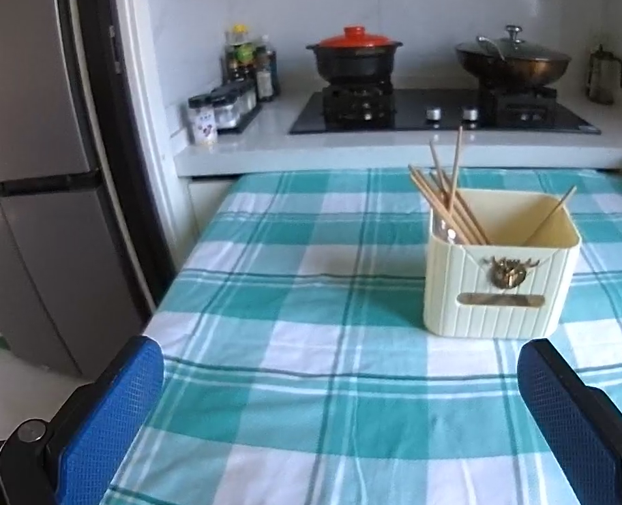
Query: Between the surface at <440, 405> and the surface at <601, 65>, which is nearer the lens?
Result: surface at <440, 405>
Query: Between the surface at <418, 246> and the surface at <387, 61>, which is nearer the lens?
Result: surface at <418, 246>
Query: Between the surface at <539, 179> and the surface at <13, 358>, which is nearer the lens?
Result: surface at <539, 179>
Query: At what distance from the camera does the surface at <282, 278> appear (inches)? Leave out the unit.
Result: 22.9
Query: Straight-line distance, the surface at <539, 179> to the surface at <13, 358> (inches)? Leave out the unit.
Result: 79.6
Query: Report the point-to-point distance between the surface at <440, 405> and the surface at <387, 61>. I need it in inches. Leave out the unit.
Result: 34.9
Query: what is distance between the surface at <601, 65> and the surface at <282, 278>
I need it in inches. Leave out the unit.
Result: 48.1
